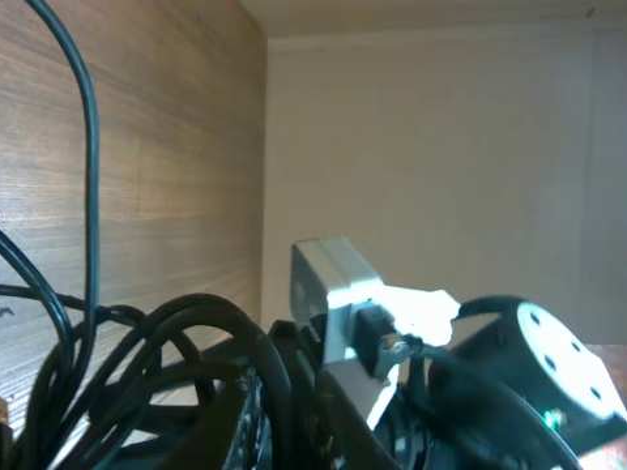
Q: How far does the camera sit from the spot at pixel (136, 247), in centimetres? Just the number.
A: 50.5
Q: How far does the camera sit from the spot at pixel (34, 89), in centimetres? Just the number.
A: 35.0
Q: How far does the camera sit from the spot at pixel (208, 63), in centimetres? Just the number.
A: 66.4
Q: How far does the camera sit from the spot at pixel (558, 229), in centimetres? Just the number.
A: 85.0
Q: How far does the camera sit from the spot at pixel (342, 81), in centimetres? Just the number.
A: 90.6
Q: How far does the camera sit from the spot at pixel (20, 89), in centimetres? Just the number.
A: 33.7
